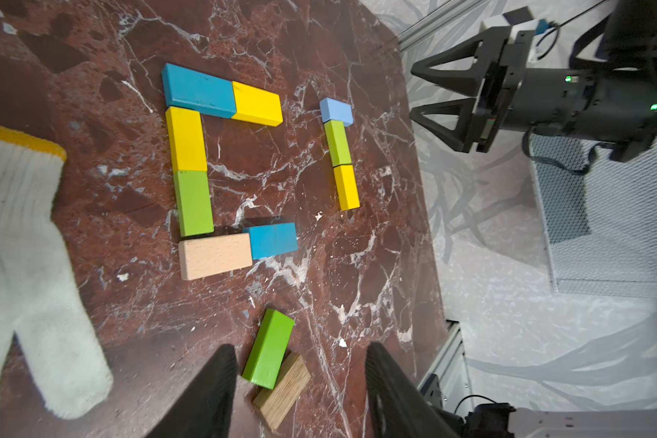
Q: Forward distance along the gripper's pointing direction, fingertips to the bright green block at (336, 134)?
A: 307mm
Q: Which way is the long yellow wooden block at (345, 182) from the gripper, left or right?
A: right
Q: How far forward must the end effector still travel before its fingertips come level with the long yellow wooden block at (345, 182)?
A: 279mm
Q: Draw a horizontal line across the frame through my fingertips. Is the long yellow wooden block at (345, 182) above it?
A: yes
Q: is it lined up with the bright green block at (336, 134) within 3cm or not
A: no
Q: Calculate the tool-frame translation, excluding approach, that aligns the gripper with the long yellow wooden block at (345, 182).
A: right by 65mm / down by 34mm
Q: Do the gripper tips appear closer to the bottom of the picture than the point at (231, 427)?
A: no
